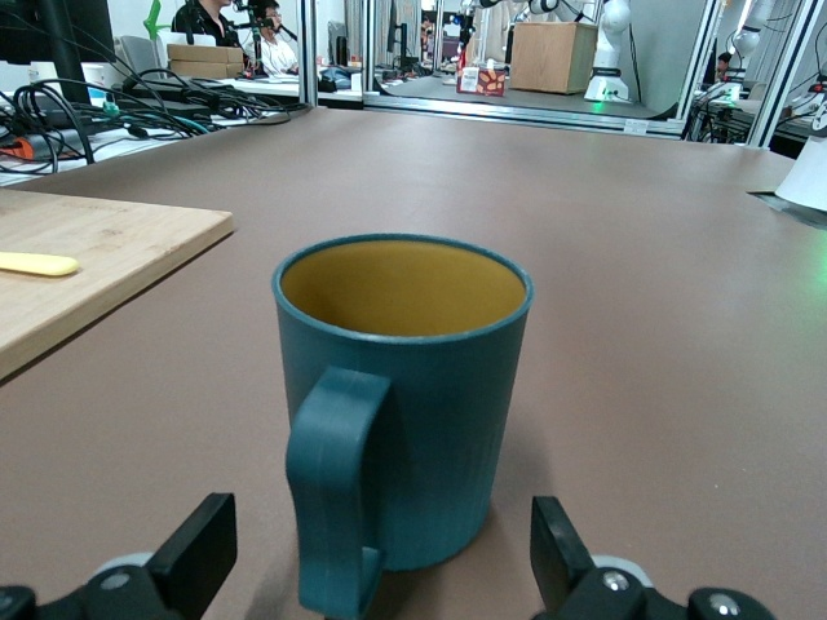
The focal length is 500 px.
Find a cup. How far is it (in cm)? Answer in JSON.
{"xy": [401, 326], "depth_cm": 19.8}
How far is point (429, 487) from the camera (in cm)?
15.2
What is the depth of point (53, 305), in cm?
28.4
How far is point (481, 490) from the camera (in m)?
0.171
